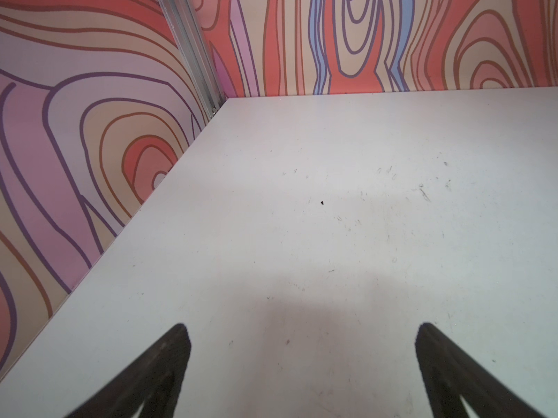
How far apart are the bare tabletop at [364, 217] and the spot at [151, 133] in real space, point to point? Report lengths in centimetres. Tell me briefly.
Roughly 33.3 centimetres in a straight line.
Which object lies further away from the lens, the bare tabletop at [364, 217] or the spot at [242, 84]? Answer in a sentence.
It's the spot at [242, 84].
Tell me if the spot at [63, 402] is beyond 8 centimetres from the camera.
yes
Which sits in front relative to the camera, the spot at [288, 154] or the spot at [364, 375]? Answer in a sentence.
The spot at [364, 375] sits closer.
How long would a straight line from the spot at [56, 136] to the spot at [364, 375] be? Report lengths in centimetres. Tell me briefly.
Best guess: 35.2 centimetres.
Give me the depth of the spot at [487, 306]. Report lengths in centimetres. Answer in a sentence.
That's 14.6 centimetres.
